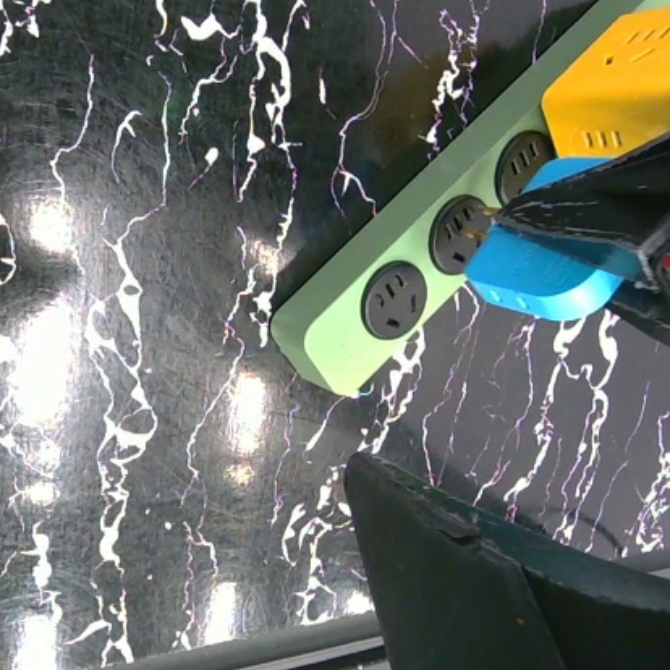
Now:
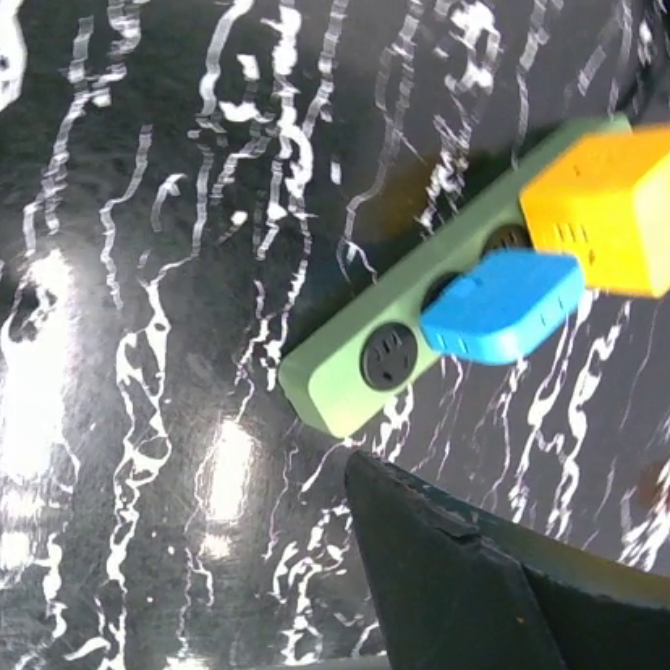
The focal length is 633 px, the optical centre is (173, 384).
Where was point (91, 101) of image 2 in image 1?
[21, 31]
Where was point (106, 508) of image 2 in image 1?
[91, 490]
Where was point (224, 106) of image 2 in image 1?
[186, 22]
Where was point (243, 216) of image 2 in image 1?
[215, 153]
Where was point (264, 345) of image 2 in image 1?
[253, 298]
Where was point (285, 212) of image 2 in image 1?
[264, 144]
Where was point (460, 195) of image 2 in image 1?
[469, 101]
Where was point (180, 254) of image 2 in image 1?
[147, 205]
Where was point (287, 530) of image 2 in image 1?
[292, 492]
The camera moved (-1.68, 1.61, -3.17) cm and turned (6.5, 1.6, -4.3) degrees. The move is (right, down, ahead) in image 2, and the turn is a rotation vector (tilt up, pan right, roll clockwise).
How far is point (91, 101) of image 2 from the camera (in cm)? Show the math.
In image 1: (21, 31)
Lens distortion: small
Corrected for the turn = (21, 31) rotated by (-6.5, -1.6, 4.3) degrees = (34, 108)
Shift in x = 34 - 91 = -57 px
Pixels from centre = 34 - 173 = -139 px
Depth = (focal length * move right - pixels from centre * move ahead) / shift = (633 * (-1.68) - (-139) * (-3.17)) / (-57) = (-1063.44 - 440.63) / (-57) = -1504.07 / (-57) = 26.4 cm
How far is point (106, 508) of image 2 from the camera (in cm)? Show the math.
In image 1: (91, 490)
Lens distortion: small
Corrected for the turn = (91, 490) rotated by (-6.5, -1.6, 4.3) degrees = (60, 559)
Shift in y = 559 - 508 = 51 px
Pixels from centre = 559 - 384 = 175 px
Depth = (focal length * move down - pixels from centre * move ahead) / shift = (633 * 1.61 - 175 * (-3.17)) / 51 = (1019.13 - (-554.75)) / 51 = 1573.88 / 51 = 30.9 cm
